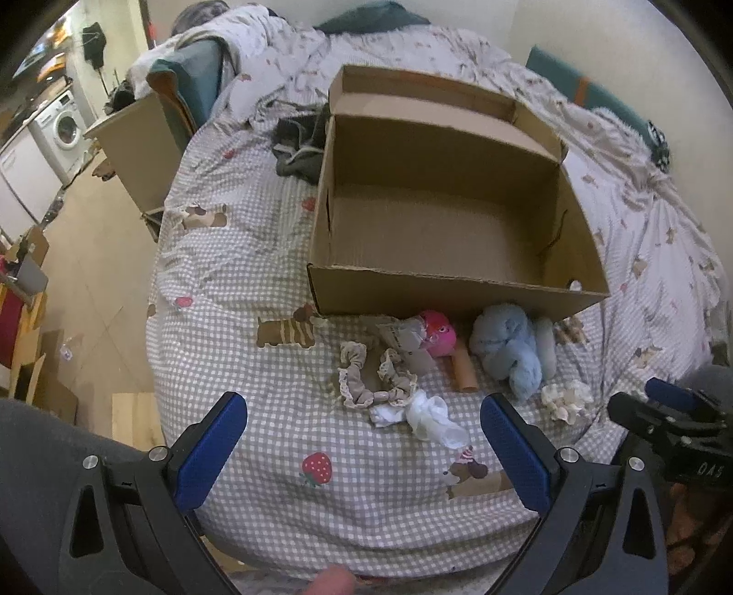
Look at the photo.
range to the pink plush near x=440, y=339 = 22 centimeters.
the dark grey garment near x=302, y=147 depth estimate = 38 centimeters.
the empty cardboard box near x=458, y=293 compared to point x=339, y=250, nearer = The empty cardboard box near x=458, y=293.
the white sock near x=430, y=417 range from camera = 18 centimeters.
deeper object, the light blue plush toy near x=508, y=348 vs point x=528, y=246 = Point x=528, y=246.
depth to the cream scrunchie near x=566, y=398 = 20 centimeters.
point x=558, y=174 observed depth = 26 centimeters.
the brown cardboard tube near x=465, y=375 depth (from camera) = 23 centimeters.
